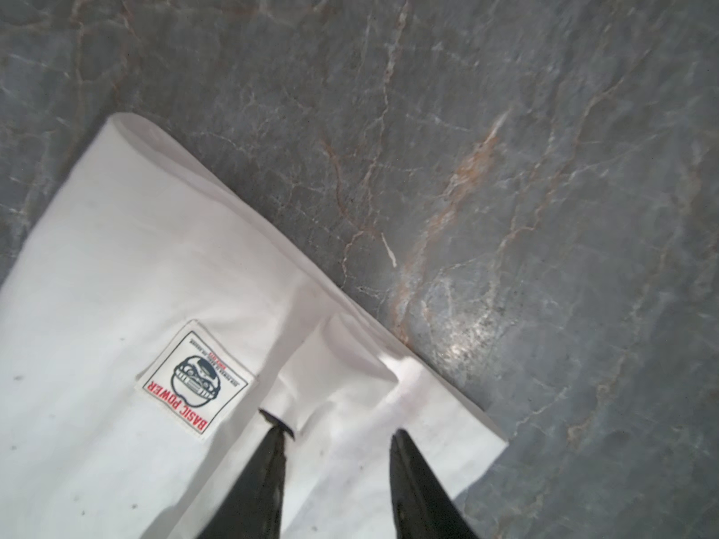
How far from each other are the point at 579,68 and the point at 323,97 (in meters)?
0.103

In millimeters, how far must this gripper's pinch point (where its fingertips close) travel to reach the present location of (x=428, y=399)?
63

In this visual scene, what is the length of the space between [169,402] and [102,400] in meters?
0.028

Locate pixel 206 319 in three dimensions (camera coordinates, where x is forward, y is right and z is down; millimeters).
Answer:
(128, -67, 20)

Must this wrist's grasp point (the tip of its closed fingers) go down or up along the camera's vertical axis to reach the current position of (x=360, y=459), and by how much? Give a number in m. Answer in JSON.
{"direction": "down", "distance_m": 0.033}

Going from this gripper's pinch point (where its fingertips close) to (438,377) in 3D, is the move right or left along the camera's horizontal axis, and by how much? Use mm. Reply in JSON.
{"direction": "right", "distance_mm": 44}

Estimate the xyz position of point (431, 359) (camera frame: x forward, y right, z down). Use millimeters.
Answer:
(145, 33, 40)

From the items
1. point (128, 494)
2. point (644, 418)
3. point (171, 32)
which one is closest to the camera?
point (171, 32)

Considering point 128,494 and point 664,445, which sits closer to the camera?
point 128,494

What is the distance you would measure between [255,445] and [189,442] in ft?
0.103

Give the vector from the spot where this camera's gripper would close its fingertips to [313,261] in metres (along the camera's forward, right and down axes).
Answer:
(0.039, -0.013, -0.054)

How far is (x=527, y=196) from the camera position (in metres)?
0.135

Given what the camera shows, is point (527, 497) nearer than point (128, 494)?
No

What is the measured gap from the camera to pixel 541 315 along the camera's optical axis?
14.5 cm

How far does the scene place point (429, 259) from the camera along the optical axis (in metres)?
0.137

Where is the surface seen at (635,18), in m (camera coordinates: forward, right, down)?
(0.125, 0.106, -0.091)

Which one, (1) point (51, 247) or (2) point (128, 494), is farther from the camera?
(2) point (128, 494)

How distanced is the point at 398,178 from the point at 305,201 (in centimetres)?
4.1

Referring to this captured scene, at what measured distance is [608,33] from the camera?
0.125m

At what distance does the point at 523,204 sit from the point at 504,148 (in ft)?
0.077

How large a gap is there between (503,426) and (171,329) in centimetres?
16.2

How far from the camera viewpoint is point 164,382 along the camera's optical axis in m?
0.129

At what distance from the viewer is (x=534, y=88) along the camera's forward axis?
127 millimetres

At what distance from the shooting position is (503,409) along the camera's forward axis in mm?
153

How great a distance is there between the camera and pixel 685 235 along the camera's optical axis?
0.143 m

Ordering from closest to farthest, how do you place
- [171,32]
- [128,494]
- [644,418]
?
[171,32]
[128,494]
[644,418]

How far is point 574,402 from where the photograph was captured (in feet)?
0.507
